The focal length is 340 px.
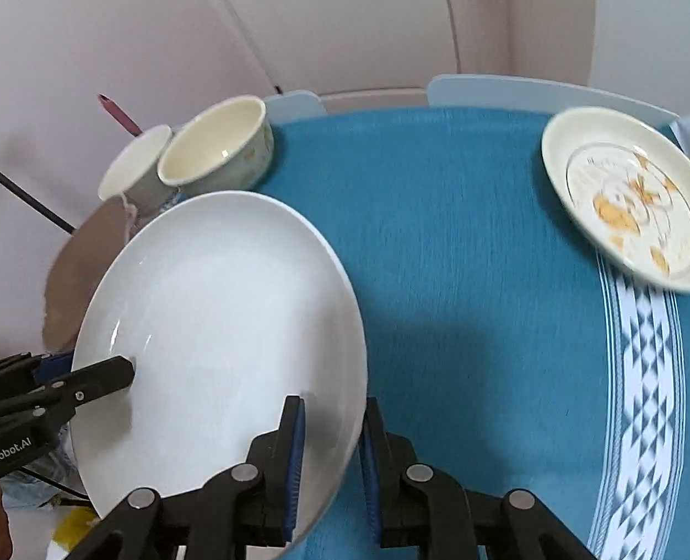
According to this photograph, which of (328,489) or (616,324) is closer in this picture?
(328,489)

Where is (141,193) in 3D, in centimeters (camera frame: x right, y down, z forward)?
(-22.1, -10.2, 31.8)

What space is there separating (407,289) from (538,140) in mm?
182

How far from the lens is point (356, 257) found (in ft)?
0.77

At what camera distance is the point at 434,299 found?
0.675 feet

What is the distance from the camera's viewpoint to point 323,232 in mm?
251

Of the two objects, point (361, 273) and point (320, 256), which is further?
point (361, 273)

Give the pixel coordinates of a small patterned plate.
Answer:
[635,200]

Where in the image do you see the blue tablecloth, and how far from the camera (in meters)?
(465, 276), 0.207 meters

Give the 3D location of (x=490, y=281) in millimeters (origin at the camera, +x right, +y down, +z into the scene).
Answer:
(92, -1, 201)

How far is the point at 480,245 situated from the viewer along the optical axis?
0.701 feet

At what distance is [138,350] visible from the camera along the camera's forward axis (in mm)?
171

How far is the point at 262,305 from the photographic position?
0.15m

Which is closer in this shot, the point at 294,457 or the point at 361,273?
the point at 294,457

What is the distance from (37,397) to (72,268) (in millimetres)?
240

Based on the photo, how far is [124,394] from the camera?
159 millimetres

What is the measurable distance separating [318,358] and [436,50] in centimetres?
129.9

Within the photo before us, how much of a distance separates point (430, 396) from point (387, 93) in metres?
1.38

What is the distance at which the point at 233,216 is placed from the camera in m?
0.16
